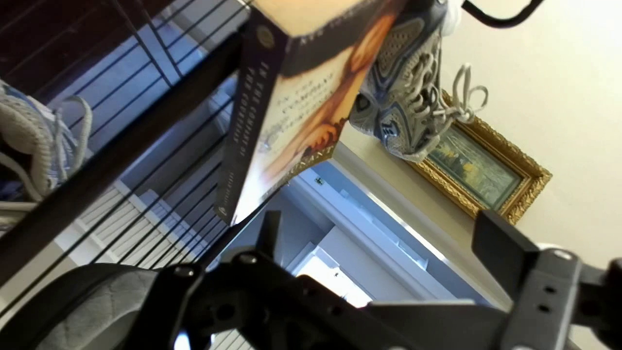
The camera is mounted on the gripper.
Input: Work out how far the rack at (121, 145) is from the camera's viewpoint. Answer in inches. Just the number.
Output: 6.1
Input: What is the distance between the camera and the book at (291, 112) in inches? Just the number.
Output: 7.8
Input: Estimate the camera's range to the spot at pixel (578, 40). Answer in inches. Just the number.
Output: 56.1
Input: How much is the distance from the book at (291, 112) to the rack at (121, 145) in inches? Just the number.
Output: 3.4
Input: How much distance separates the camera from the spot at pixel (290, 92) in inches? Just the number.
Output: 7.0
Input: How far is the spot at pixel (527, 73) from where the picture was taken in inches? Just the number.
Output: 54.4
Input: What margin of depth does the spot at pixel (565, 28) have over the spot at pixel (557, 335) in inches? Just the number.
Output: 53.5
